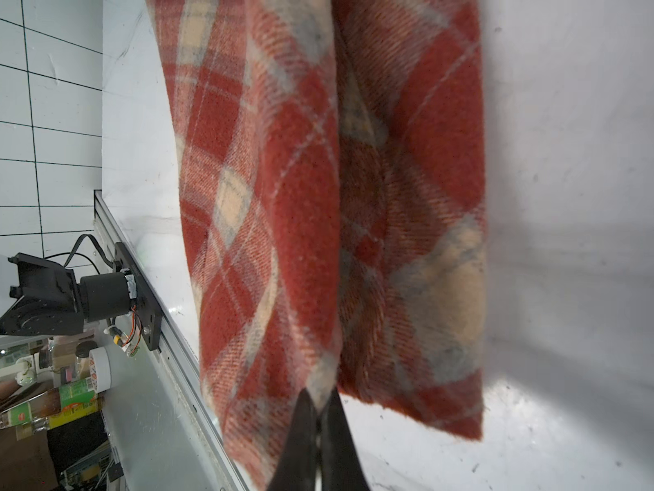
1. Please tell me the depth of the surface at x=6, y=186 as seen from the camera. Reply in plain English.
The z-distance from the camera to the surface at x=6, y=186 is 48.9cm.
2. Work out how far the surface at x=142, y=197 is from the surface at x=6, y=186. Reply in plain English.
The distance separating the surface at x=142, y=197 and the surface at x=6, y=186 is roughly 34.7cm.
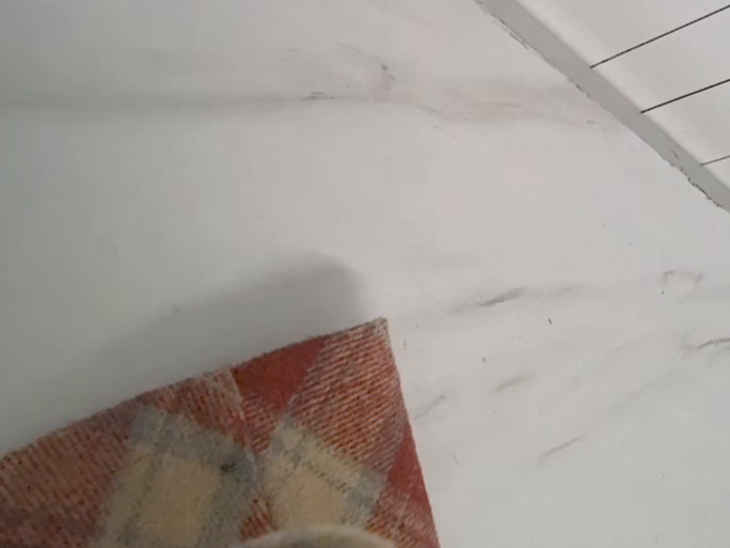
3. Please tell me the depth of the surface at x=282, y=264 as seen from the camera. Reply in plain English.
The z-distance from the camera to the surface at x=282, y=264 is 25.3cm.
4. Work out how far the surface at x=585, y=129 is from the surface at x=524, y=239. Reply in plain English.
The distance separating the surface at x=585, y=129 and the surface at x=524, y=239 is roughly 8.8cm.
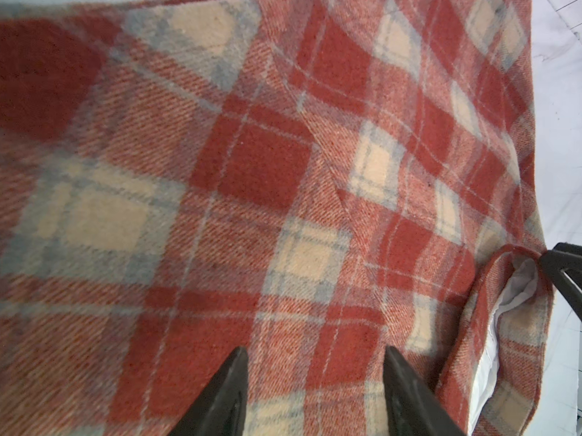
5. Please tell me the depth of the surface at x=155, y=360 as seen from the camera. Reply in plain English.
The z-distance from the camera to the surface at x=155, y=360 is 10.9cm.
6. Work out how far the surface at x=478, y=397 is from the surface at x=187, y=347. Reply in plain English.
The distance separating the surface at x=478, y=397 and the surface at x=187, y=347 is roughly 29.5cm.
